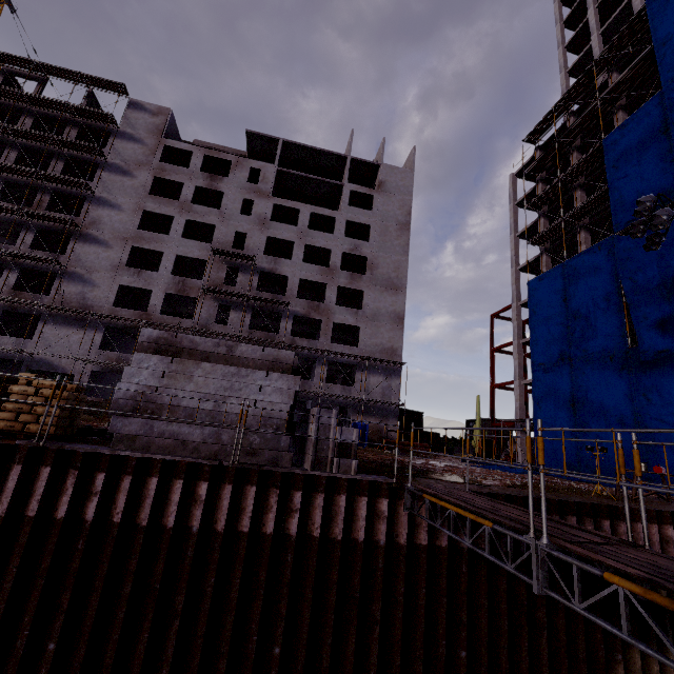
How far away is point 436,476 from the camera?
34.3 feet

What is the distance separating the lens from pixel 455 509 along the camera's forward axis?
580 centimetres

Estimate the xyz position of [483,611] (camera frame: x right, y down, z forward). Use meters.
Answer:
(3.29, 6.14, 7.55)

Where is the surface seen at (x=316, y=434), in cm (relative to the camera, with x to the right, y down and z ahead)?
(-51, 240, 830)

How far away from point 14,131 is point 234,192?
20.0 m

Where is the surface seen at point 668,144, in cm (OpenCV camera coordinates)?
(1989, -1154, 2023)

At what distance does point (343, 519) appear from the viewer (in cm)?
746

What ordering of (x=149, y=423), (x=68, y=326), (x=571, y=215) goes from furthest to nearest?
(x=68, y=326) > (x=571, y=215) > (x=149, y=423)

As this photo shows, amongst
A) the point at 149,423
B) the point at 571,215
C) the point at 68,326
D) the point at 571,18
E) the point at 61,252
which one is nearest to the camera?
the point at 149,423

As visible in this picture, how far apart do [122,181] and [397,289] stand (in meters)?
29.7

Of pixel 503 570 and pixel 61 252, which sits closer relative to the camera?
pixel 503 570

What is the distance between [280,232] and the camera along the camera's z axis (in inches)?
1390

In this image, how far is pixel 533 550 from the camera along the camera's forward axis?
404 cm

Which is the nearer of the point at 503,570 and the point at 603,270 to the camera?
the point at 503,570

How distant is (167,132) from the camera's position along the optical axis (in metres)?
36.5

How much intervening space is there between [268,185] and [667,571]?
129ft

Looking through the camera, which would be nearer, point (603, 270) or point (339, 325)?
point (603, 270)

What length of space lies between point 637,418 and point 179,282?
35908 mm

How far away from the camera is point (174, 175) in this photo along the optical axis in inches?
1361

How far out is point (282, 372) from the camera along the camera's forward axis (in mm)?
9328

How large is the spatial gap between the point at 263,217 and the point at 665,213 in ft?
103

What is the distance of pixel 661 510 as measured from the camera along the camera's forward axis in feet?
30.0

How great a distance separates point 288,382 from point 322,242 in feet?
96.8
